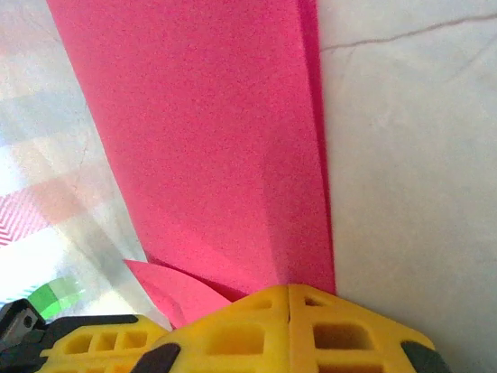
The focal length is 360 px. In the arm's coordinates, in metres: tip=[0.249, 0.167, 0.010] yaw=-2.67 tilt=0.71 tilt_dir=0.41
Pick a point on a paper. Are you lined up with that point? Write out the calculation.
Paper: pixel (184, 43)
Spot straight below the gripper: (295, 299)
Gap right in the image ≈ -0.024 m
Gap up in the image ≈ 0.064 m
Image right, in the arm's axes = (cos(yaw), sin(yaw)) = (cos(-2.67), sin(-2.67)) = (-0.891, -0.454)
Image up, in the arm's axes = (-sin(yaw), cos(yaw)) = (0.454, -0.891)
Move = gap right × image right + gap up × image up = -0.024 × (-0.891, -0.454) + 0.064 × (0.454, -0.891) = (0.050, -0.046) m
Target = tip + move = (0.249, 0.167) + (0.050, -0.046) = (0.299, 0.121) m
Length of the move = √(0.050² + (-0.046)²) = 0.068 m
Lined up (within 0.02 m)? 0.068 ≥ 0.02, so no
